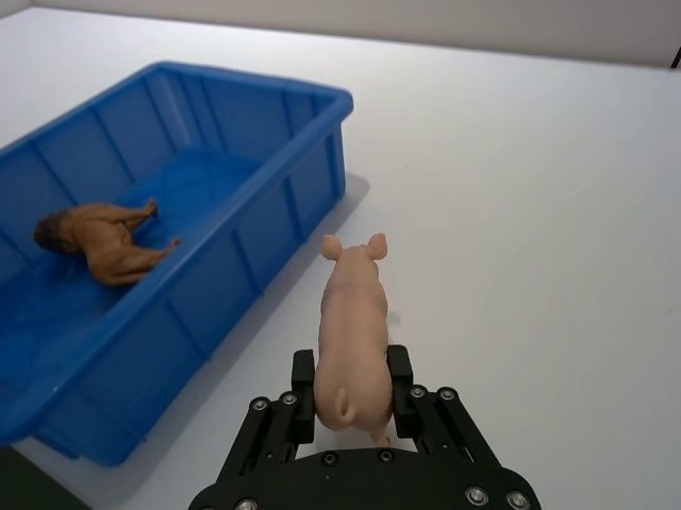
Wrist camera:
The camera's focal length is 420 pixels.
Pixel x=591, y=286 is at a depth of 9.1 in.
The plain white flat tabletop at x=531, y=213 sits 10.8 in from the camera.
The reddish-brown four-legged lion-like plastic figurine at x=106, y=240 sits 9.9 in from the camera.
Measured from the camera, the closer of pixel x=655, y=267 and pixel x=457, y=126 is pixel x=655, y=267.
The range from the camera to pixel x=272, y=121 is 11.9 in.
